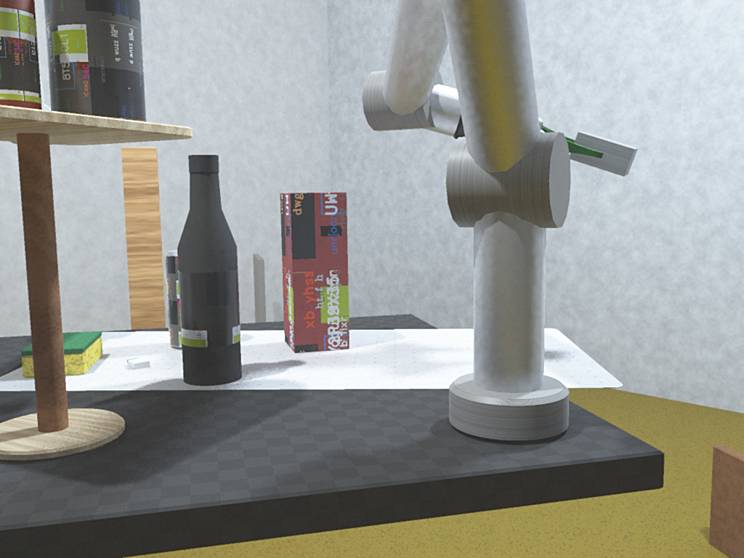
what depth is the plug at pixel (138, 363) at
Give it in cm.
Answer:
78.5
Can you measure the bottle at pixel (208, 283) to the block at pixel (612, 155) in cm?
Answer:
50.9
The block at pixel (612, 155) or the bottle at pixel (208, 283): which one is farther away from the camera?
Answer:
block
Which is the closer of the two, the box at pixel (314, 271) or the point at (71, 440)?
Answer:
point at (71, 440)
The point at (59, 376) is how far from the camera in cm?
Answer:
55.5
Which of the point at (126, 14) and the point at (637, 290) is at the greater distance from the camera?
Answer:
point at (637, 290)
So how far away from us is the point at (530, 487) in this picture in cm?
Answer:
49.4
